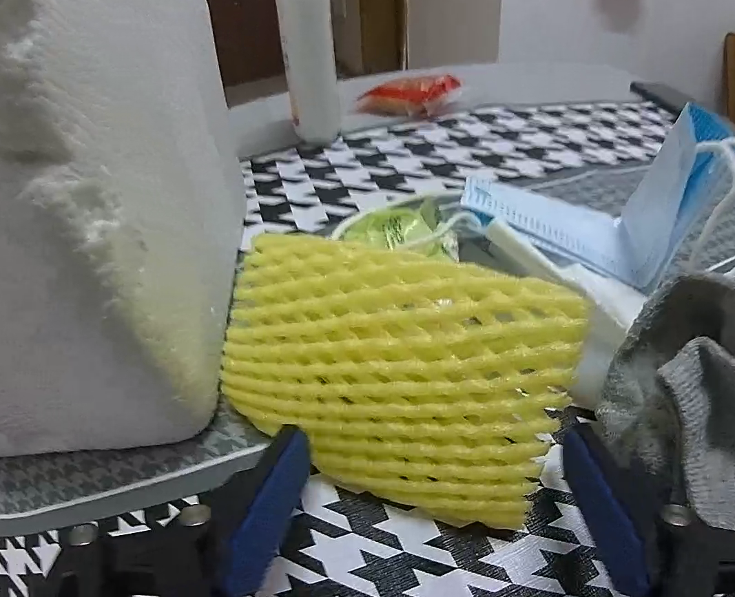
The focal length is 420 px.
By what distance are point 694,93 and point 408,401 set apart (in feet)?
7.296

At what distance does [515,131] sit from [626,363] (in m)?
0.241

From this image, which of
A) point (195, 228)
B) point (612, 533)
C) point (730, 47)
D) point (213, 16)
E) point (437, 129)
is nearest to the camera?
point (612, 533)

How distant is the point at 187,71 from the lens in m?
0.150

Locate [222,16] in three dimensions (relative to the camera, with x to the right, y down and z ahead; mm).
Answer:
(-1305, -2325, 2816)

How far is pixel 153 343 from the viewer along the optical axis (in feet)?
0.366

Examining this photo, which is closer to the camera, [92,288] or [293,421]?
[92,288]

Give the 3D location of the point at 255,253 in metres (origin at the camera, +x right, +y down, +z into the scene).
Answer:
(-0.038, -0.015, 0.140)

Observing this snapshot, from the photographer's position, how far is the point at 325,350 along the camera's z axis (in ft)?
0.398

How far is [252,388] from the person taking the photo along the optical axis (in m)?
0.134

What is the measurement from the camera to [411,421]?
111 millimetres

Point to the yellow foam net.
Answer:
(404, 382)

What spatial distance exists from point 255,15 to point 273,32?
22.6cm

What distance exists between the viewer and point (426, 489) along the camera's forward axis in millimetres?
108

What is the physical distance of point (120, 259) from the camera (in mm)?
95

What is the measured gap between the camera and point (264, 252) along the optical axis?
138mm

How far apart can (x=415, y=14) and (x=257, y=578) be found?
2.076 metres

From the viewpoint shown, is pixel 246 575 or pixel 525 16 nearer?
pixel 246 575
